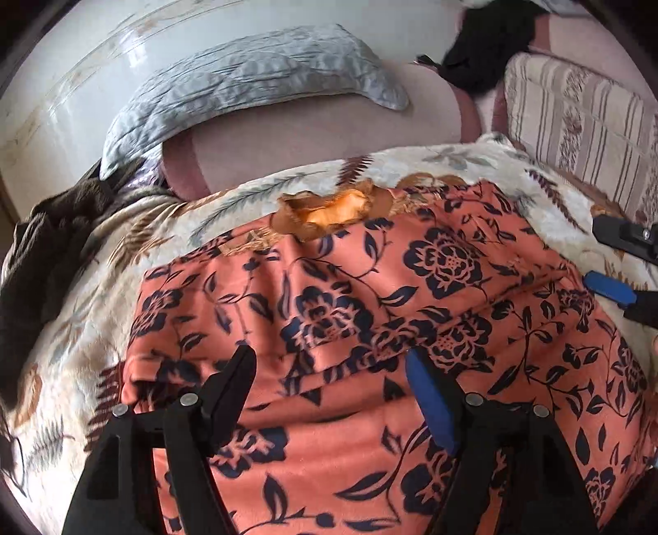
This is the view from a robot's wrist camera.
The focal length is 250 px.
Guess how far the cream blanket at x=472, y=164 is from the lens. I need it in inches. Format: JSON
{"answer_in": 16.9}
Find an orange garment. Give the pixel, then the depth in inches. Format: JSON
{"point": [370, 296], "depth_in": 8.2}
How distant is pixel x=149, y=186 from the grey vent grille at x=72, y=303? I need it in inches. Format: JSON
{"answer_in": null}
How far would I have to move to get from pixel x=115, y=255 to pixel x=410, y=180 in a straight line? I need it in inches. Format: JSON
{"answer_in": 22.5}
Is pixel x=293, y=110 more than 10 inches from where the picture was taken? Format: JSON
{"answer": true}
